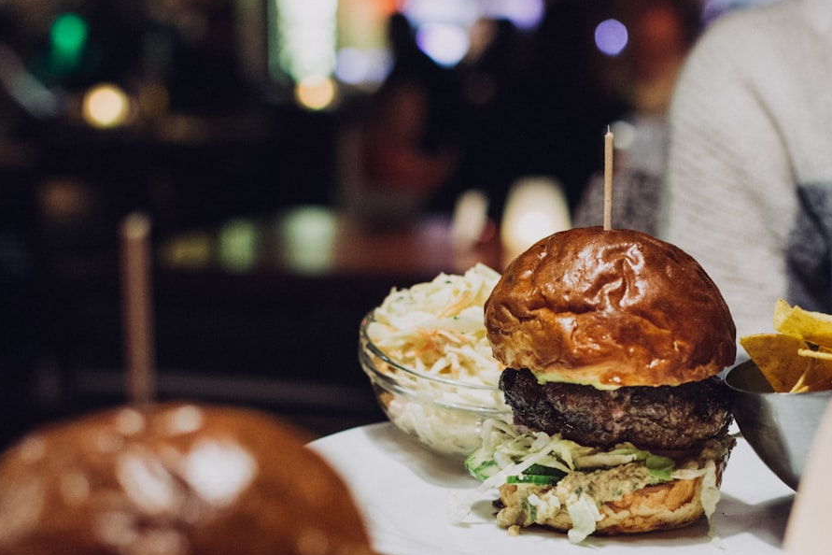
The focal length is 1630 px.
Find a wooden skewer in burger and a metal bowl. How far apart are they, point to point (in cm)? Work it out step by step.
Wooden skewer in burger: at (607, 385), depth ~ 70.0 cm
Metal bowl: at (806, 411), depth ~ 65.4 cm
Gap in the image plane ~ 7.7 cm
Depth gap = 70.0 - 65.4 = 4.6 cm
Distance = sqrt(gap in the image plane**2 + depth gap**2) = sqrt(7.7**2 + 4.6**2) = 9.0 cm
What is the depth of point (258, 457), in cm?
44.4
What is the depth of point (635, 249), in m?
0.706
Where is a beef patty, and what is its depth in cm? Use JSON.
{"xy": [619, 411], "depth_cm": 71.5}
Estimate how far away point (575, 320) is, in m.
0.698
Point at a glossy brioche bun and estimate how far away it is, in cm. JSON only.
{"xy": [162, 540], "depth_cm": 43.0}
